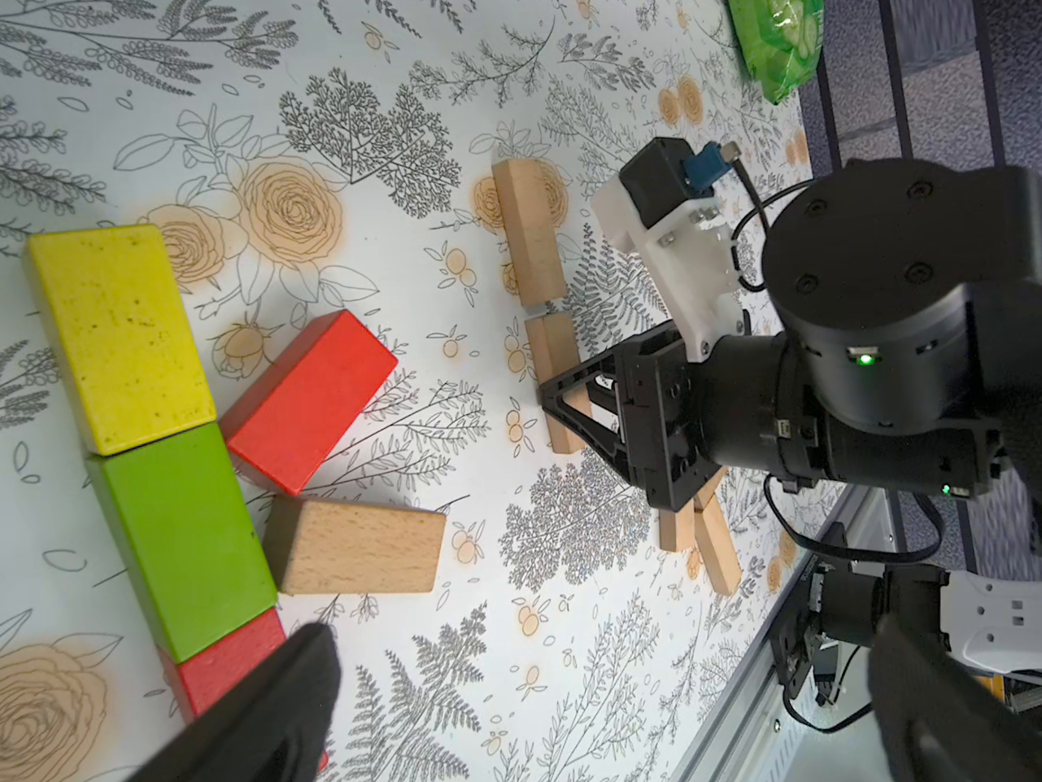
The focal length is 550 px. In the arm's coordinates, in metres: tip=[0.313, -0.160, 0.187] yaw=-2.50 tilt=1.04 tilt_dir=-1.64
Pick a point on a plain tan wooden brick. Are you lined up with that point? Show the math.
Plain tan wooden brick: pixel (335, 547)
Where the gripper would land if it went straight down: (288, 566)
Offset right in the picture ≈ 0.014 m
Offset up in the picture ≈ 0.004 m
Picture right, in the arm's axes = (cos(yaw), sin(yaw)) = (cos(-2.50), sin(-2.50)) = (-0.801, -0.598)
Picture up, in the arm's axes = (-sin(yaw), cos(yaw)) = (0.598, -0.801)
Move = offset right · picture right + offset up · picture up = 0.014 · (-0.801, -0.598) + 0.004 · (0.598, -0.801) = (-0.009, -0.012) m
Target = tip + move = (0.313, -0.160) + (-0.009, -0.012) = (0.304, -0.172) m
Length of the move = √((-0.009)² + (-0.012)²) = 0.015 m
Lined up (within 0.02 m)? 0.015 < 0.02, so yes
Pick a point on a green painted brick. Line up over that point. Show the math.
Green painted brick: pixel (167, 489)
Where the gripper would land if it went straight down: (288, 566)
Offset right in the picture ≈ -0.038 m
Offset up in the picture ≈ 0.023 m
Picture right, in the arm's axes = (cos(yaw), sin(yaw)) = (cos(-2.50), sin(-2.50)) = (-0.801, -0.598)
Picture up, in the arm's axes = (-sin(yaw), cos(yaw)) = (0.598, -0.801)
Move = offset right · picture right + offset up · picture up = -0.038 · (-0.801, -0.598) + 0.023 · (0.598, -0.801) = (0.044, 0.004) m
Target = tip + move = (0.313, -0.160) + (0.044, 0.004) = (0.357, -0.156) m
Length of the move = √(0.044² + 0.004²) = 0.044 m
Already lined up (within 0.02 m)? 0.044 ≥ 0.02, so no
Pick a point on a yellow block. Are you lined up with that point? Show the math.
Yellow block: pixel (102, 279)
Where the gripper would land if it went straight down: (288, 566)
Offset right in the picture ≈ -0.061 m
Offset up in the picture ≈ 0.078 m
Picture right, in the arm's axes = (cos(yaw), sin(yaw)) = (cos(-2.50), sin(-2.50)) = (-0.801, -0.598)
Picture up, in the arm's axes = (-sin(yaw), cos(yaw)) = (0.598, -0.801)
Move = offset right · picture right + offset up · picture up = -0.061 · (-0.801, -0.598) + 0.078 · (0.598, -0.801) = (0.096, -0.026) m
Target = tip + move = (0.313, -0.160) + (0.096, -0.026) = (0.409, -0.186) m
Length of the move = √(0.096² + (-0.026)²) = 0.099 m
Lined up (within 0.02 m)? 0.099 ≥ 0.02, so no
